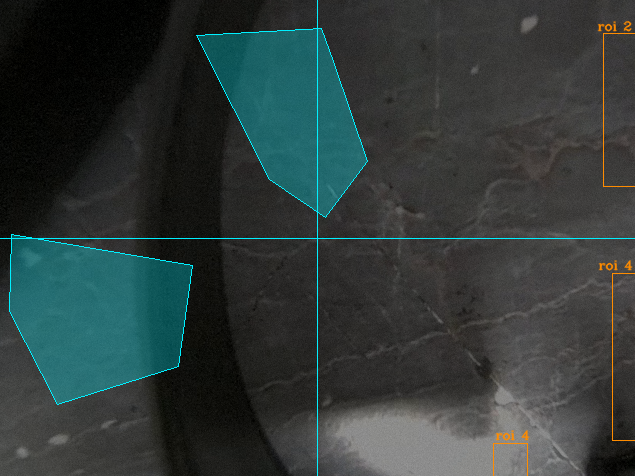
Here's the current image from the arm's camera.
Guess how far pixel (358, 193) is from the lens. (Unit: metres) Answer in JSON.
{"estimate_m": 0.094}
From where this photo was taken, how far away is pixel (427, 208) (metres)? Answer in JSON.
{"estimate_m": 0.095}
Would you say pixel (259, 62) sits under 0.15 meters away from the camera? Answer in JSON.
{"estimate": true}
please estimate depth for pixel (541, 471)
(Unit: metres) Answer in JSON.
{"estimate_m": 0.106}
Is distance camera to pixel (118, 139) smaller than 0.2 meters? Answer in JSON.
{"estimate": true}
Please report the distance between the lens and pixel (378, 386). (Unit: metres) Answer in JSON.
{"estimate_m": 0.102}
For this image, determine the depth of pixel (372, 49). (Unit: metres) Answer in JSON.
{"estimate_m": 0.089}
